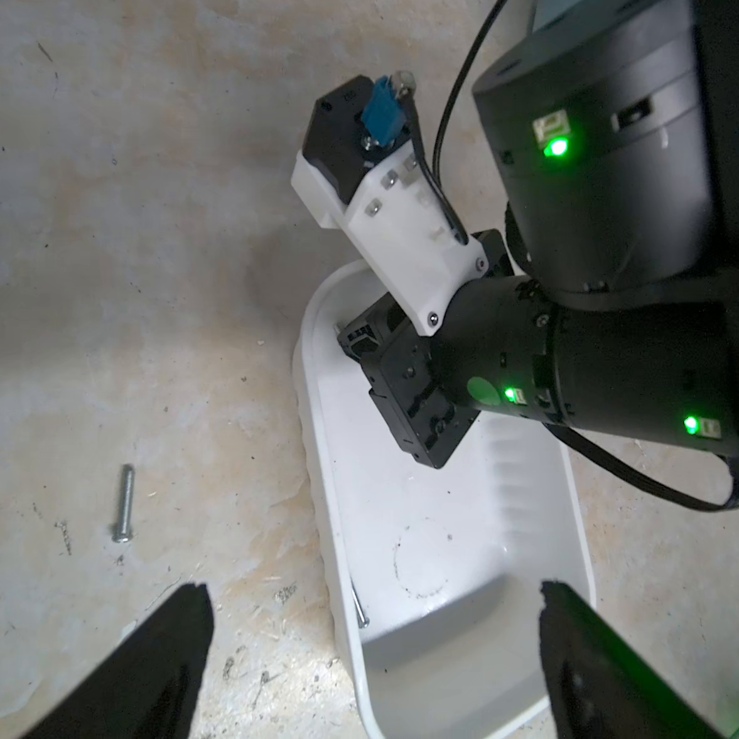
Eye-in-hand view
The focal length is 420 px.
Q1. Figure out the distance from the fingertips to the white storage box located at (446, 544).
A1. 210 millimetres.

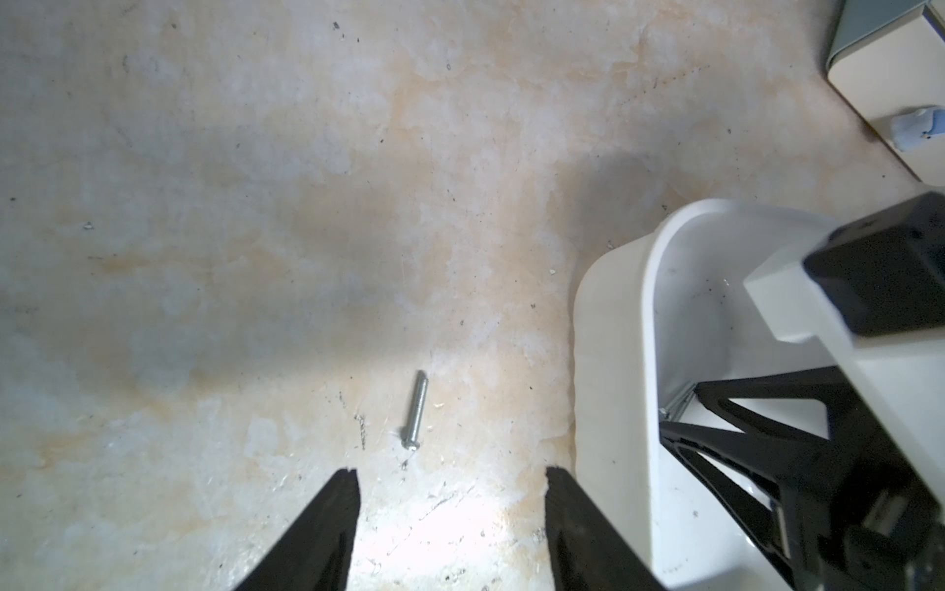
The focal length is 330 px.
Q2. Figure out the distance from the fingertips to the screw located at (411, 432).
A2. 79 millimetres.

